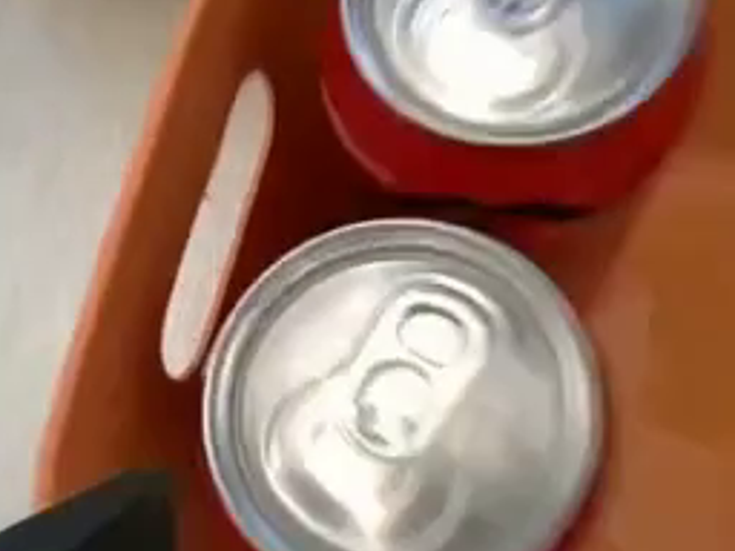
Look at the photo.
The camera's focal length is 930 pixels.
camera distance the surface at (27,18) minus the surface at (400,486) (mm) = 183
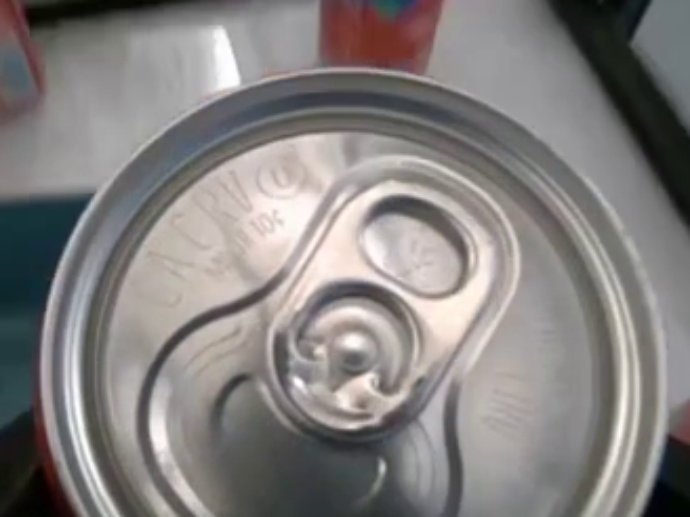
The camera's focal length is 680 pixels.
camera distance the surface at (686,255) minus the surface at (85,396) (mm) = 300
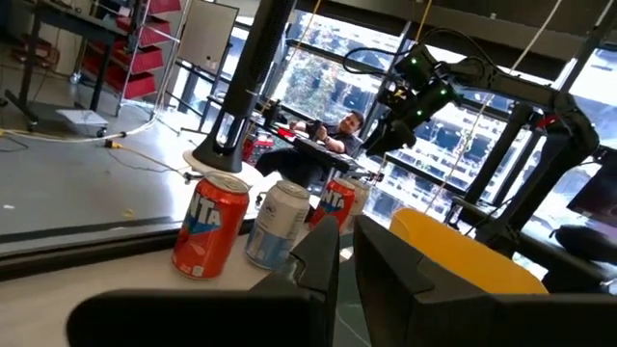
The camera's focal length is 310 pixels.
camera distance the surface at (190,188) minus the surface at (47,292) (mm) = 2627
